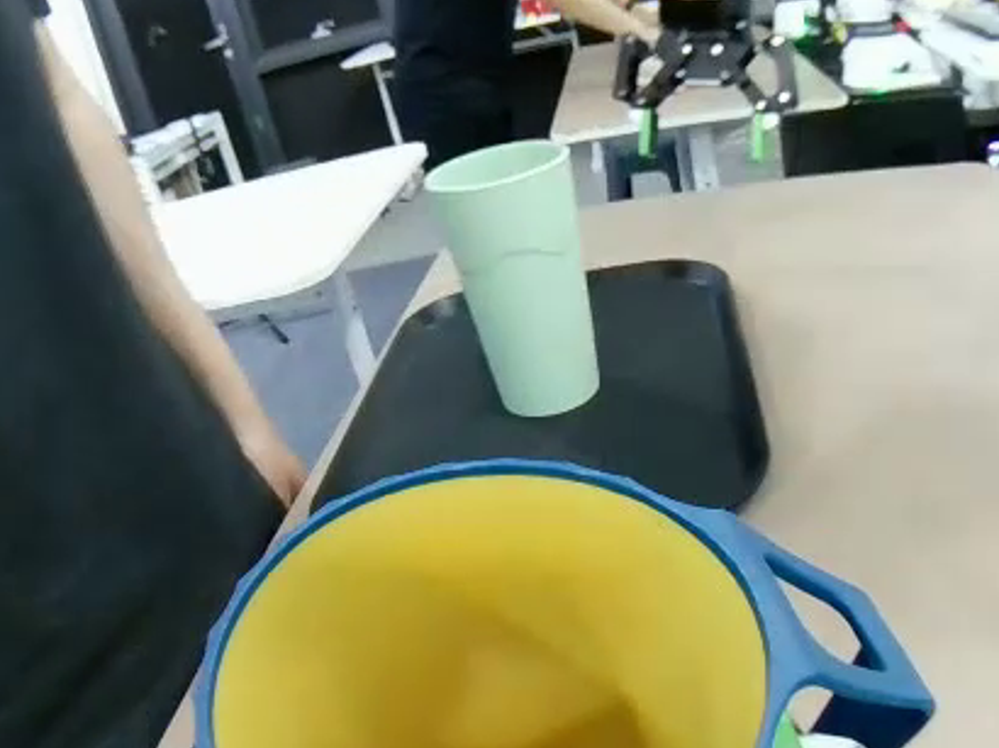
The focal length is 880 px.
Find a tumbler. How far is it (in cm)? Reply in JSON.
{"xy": [520, 271], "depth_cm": 50.9}
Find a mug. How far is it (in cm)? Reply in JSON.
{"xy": [503, 712], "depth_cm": 15.7}
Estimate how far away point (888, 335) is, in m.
0.556
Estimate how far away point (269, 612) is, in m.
0.128
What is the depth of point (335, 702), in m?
0.141
